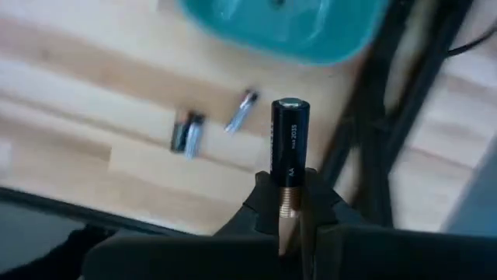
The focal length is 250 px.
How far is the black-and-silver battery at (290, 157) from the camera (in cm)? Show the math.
Physical size: about 1.3 cm
Opposite edges: (271, 157), (305, 158)
Apparent size = sqrt((305 - 271)^2 + (158 - 157)^2) = 34 px
Depth = focal length * physical size / apparent size = 250 * 1.3 / 34 = 9.6 cm
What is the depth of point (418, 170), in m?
0.299
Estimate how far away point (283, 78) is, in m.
0.265
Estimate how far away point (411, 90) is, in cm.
26.8
